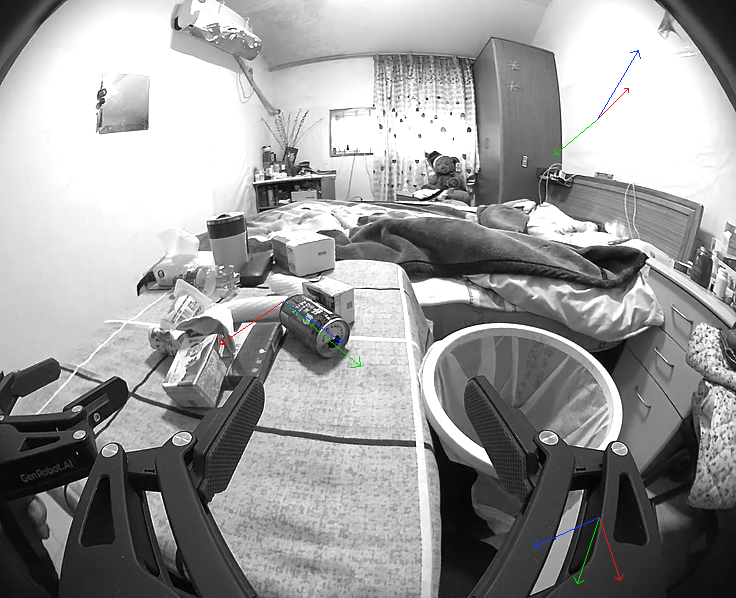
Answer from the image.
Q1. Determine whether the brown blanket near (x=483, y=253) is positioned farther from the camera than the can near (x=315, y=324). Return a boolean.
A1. True

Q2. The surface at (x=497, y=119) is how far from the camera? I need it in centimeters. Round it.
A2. 163

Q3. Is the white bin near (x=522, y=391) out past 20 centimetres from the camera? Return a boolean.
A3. True

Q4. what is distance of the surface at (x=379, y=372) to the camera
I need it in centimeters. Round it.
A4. 29

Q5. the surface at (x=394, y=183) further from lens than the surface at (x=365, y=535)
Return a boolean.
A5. True

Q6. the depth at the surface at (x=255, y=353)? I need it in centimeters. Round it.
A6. 30

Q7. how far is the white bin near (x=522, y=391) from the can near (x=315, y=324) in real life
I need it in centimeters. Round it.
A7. 32

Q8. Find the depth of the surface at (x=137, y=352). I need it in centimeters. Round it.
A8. 31

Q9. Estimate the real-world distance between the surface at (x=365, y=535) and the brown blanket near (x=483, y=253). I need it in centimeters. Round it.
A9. 72

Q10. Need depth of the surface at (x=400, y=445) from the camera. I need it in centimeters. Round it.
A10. 21

